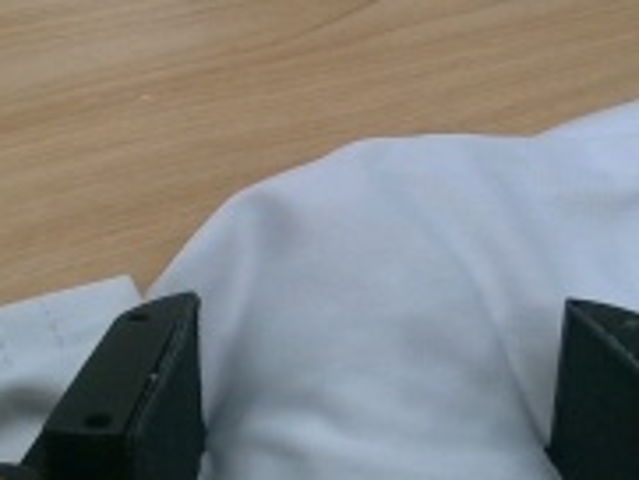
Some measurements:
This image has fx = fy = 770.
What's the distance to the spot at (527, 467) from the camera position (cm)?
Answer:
The camera is 9.2cm from the spot at (527, 467).
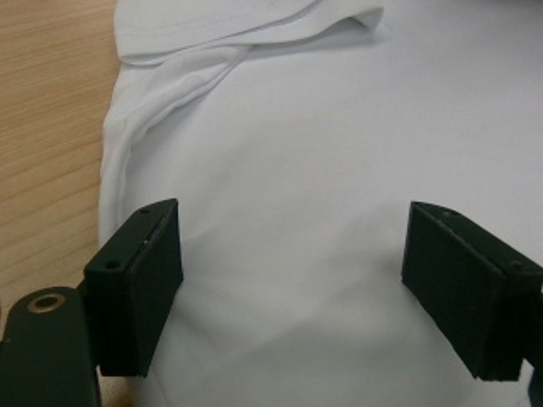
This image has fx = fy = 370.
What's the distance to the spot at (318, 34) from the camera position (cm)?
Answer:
The camera is 16.2cm from the spot at (318, 34).
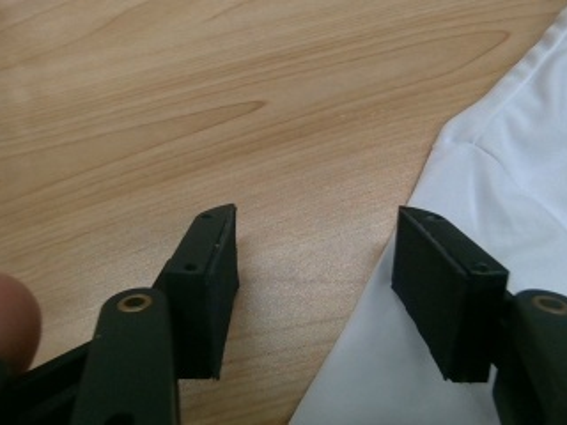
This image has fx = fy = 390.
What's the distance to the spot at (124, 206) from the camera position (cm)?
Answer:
The camera is 12.1cm from the spot at (124, 206).
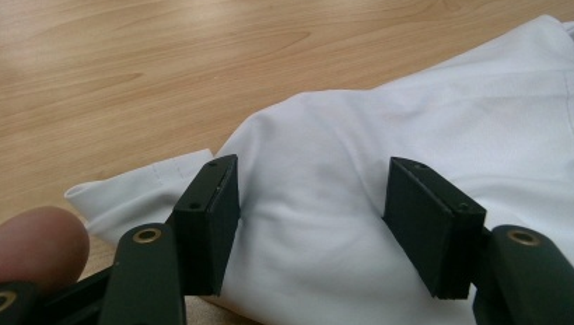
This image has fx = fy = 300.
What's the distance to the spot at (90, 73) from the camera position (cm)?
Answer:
The camera is 15.9cm from the spot at (90, 73).
